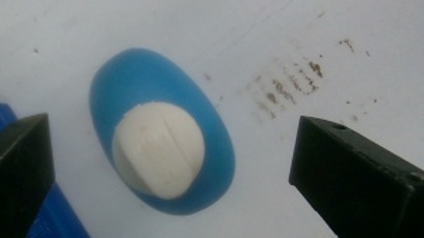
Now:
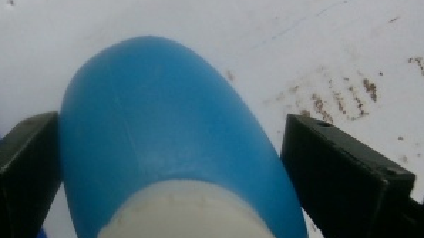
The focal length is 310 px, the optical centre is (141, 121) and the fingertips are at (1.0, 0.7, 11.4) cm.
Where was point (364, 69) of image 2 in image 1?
[308, 54]
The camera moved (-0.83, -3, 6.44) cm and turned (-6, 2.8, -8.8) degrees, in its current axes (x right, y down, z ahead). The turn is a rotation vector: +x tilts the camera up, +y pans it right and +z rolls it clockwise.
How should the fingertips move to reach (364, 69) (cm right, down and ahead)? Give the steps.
Match in image 1: (308, 54)
Lens distortion: small
Without the rotation = (308, 54) rotated by (6, -2.8, 8.8) degrees = (303, 47)
Parallax in x = 303 − 364 = -61 px
Pixels from centre = 303 − 141 = 162 px
Depth = (focal length × move right − pixels from centre × move ahead) / parallax = (310 × (-0.83) − 162 × 6.44) / (-61) = (-257.3 − 1043.28) / (-61) = -1300.58 / (-61) = 21.3 cm
Right of the camera ≈ 15.6 cm
Down from the camera ≈ -3.6 cm
Offset = (right, down, depth) − fingertips = (15.6, -3.6, 21.3) − (1.0, 0.7, 11.4) = (14.6, -4.3, 9.9) cm
Would closing now pinch that exact spot? no
